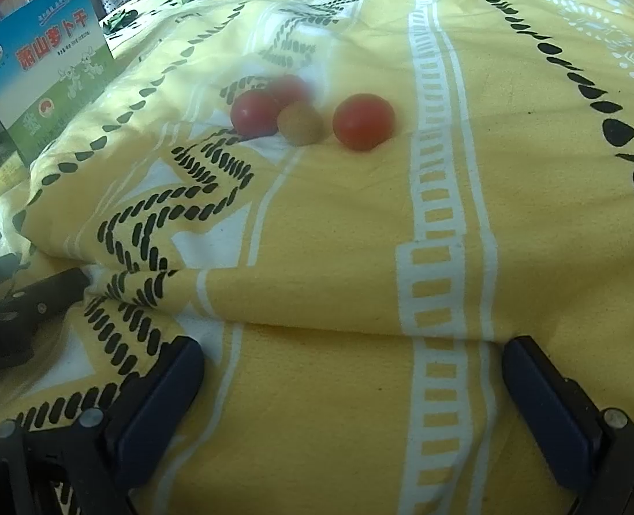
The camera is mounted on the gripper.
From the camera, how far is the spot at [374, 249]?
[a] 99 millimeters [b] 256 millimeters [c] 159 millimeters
[a] 99 millimeters
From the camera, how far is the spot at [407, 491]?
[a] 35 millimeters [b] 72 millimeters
[b] 72 millimeters
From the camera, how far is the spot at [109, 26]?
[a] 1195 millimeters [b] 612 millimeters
[b] 612 millimeters
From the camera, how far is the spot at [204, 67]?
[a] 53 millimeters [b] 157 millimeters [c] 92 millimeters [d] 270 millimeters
[d] 270 millimeters
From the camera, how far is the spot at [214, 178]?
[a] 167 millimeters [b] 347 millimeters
[a] 167 millimeters
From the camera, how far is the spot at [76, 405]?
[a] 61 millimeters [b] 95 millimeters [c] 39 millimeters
[b] 95 millimeters
